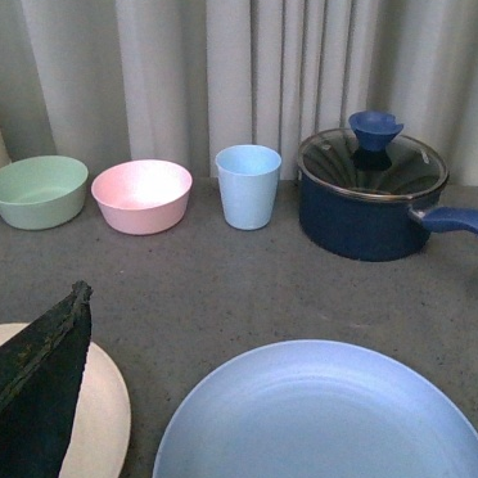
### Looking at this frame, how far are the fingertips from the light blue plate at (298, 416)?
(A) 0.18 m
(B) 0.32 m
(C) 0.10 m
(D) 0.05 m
B

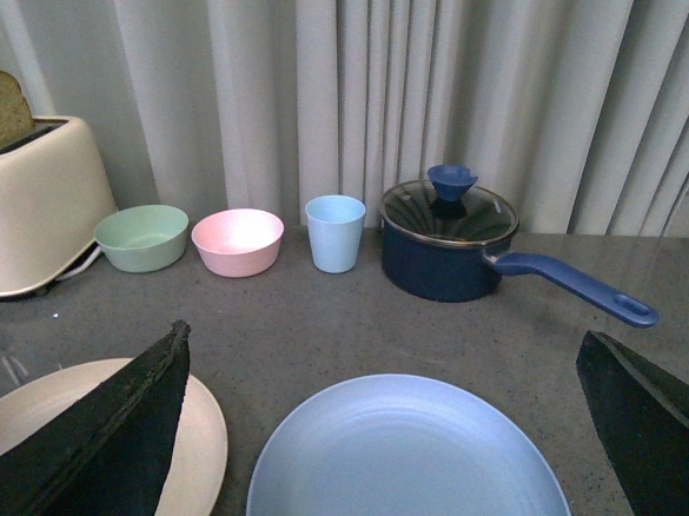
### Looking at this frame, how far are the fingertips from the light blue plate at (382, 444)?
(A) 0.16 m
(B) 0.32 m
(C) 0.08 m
B

